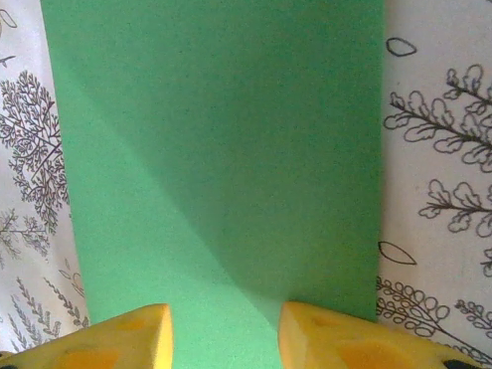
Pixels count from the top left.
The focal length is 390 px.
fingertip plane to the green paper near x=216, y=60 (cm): 1.6
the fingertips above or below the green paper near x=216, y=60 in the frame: below
